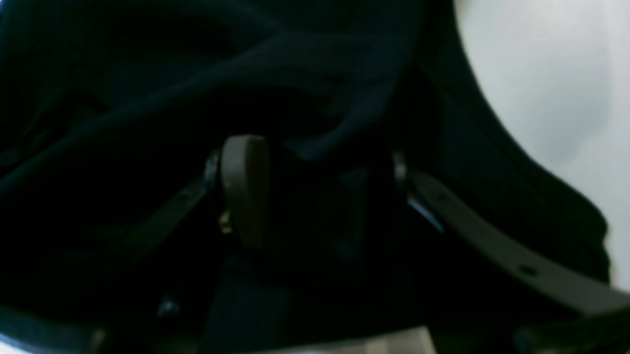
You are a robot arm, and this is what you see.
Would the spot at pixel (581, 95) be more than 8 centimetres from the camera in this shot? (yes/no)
yes
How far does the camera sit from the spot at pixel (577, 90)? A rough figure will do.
11 centimetres
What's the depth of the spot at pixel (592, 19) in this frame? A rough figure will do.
11 centimetres
